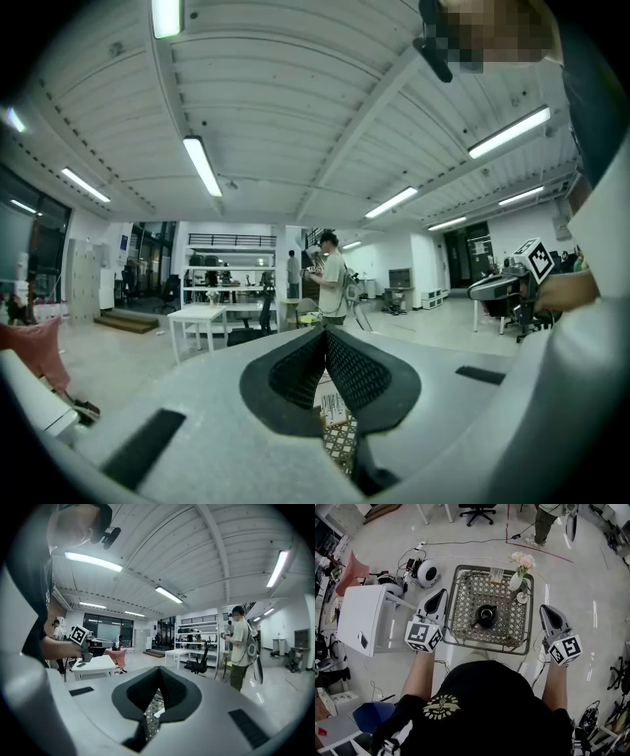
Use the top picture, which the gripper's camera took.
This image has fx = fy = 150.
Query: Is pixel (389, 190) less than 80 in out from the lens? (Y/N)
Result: N
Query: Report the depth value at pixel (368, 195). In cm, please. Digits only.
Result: 302.9
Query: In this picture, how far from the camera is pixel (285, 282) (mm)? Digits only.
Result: 3491
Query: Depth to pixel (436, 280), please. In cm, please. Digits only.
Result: 445.2
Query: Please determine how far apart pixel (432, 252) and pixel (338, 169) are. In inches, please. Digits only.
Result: 178.9
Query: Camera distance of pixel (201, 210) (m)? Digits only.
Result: 3.018
